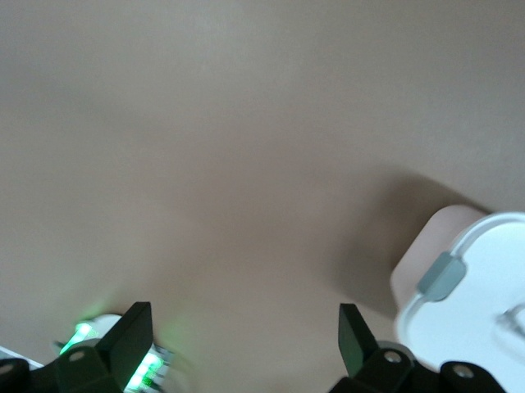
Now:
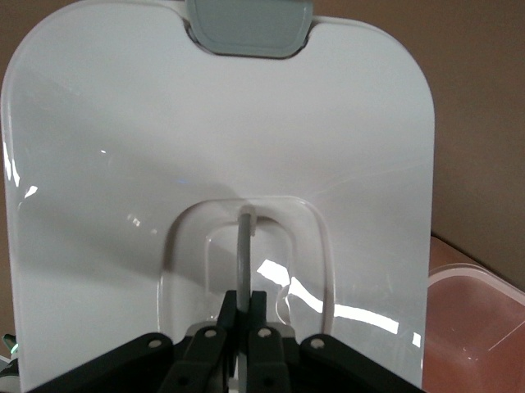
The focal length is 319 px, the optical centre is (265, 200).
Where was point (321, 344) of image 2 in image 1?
on the gripper
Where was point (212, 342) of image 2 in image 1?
on the gripper
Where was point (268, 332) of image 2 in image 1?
on the gripper
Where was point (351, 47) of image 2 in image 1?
out of view
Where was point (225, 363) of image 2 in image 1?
on the gripper
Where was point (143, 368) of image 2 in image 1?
on the gripper
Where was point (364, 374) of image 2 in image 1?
on the gripper
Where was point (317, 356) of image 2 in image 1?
on the gripper
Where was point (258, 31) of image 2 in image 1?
out of view
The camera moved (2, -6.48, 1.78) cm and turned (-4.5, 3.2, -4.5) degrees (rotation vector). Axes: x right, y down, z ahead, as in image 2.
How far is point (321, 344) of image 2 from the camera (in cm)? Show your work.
Same point in image 1: it moves with the camera, so can't triangulate
Depth ≈ 10.9 cm
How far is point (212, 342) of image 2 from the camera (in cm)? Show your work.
Same point in image 1: it moves with the camera, so can't triangulate
Depth ≈ 11.2 cm
